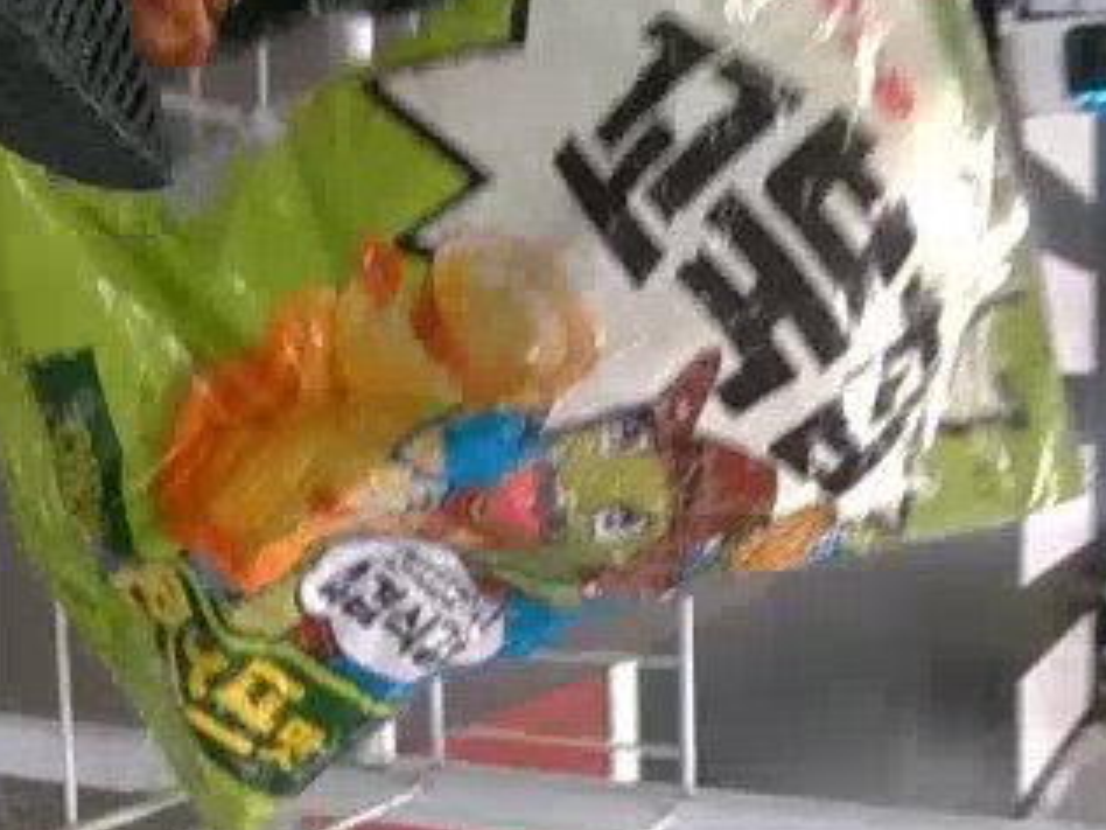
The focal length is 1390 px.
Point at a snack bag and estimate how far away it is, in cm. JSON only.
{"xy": [610, 295], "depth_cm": 26.4}
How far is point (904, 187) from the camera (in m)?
0.277
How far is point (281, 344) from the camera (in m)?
0.284
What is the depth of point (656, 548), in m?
0.289
